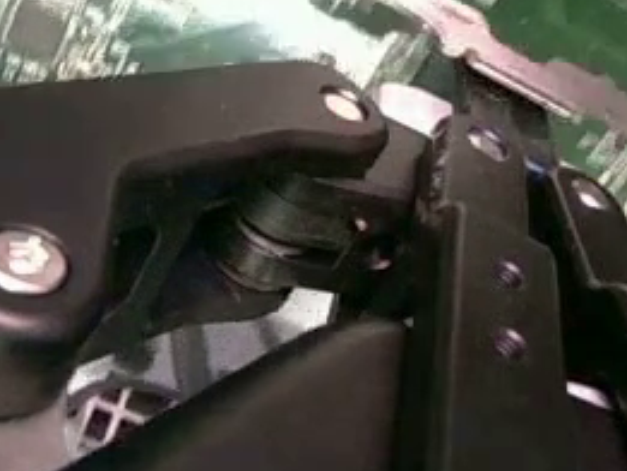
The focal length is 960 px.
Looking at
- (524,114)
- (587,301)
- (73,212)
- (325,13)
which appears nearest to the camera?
(73,212)

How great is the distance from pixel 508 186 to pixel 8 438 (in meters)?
0.069

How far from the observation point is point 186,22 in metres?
0.204

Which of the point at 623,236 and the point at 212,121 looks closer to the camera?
the point at 212,121

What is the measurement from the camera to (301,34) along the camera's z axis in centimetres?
20.3

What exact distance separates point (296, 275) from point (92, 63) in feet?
0.376

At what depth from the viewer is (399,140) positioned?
130mm

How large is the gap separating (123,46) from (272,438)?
15.0cm

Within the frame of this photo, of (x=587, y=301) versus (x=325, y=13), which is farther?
(x=325, y=13)

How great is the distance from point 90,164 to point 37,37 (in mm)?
133

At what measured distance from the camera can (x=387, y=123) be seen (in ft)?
0.432

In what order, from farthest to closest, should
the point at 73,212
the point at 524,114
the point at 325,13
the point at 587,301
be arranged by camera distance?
the point at 325,13
the point at 524,114
the point at 587,301
the point at 73,212

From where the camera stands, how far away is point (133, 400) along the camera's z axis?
0.802 feet

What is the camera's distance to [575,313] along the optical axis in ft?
0.364

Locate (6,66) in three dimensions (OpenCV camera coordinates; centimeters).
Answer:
(-6.8, -3.8, 21.4)

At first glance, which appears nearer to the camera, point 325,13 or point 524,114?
point 524,114

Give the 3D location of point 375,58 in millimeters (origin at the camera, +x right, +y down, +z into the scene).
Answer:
(14, -38, 205)

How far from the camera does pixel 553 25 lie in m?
0.196

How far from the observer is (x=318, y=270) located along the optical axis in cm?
11.7

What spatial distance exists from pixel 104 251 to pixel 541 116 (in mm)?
90

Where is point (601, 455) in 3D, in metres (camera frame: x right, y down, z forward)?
(0.027, 0.021, 0.090)

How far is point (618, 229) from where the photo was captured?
0.412 ft
